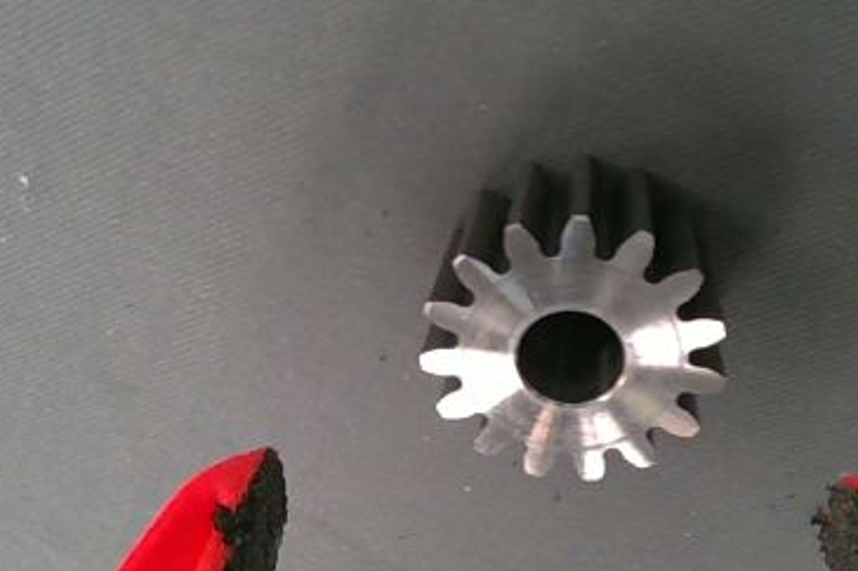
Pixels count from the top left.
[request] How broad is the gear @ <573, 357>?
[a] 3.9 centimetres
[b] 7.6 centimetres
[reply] [a]
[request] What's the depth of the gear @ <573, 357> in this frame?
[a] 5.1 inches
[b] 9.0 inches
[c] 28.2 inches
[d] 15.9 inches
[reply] [a]
